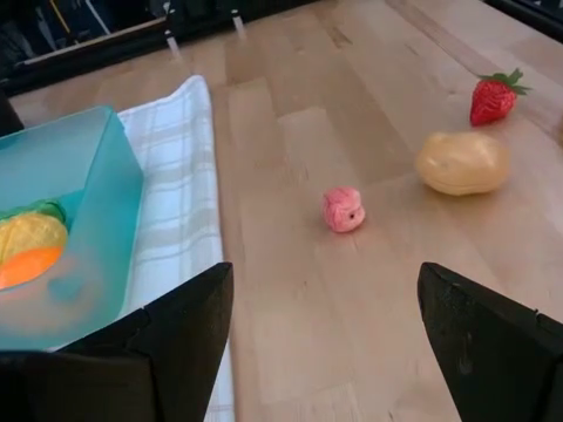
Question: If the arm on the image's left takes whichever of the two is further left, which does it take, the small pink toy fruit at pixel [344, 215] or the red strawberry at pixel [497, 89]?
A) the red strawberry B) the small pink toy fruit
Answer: B

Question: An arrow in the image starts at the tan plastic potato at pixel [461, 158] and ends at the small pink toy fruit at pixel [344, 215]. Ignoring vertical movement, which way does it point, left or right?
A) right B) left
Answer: B

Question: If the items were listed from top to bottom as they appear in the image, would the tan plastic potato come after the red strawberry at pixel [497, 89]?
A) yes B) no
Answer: A

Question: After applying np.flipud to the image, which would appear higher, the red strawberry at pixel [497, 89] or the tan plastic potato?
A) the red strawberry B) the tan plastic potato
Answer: B

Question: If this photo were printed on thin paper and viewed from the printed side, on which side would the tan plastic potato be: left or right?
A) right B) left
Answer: A

